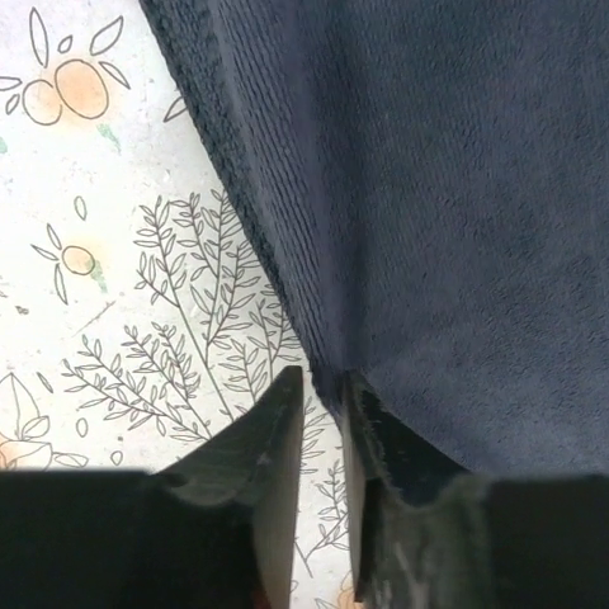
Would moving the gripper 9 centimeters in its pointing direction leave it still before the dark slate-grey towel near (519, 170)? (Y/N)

N

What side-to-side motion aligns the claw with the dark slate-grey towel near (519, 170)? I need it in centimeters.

Roughly 5.3 centimeters right for the dark slate-grey towel near (519, 170).

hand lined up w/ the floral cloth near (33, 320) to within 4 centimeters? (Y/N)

N

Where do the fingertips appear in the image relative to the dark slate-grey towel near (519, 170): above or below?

In the image, the fingertips are below the dark slate-grey towel near (519, 170).

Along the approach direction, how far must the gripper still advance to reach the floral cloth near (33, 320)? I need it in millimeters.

Close to 13 millimeters.

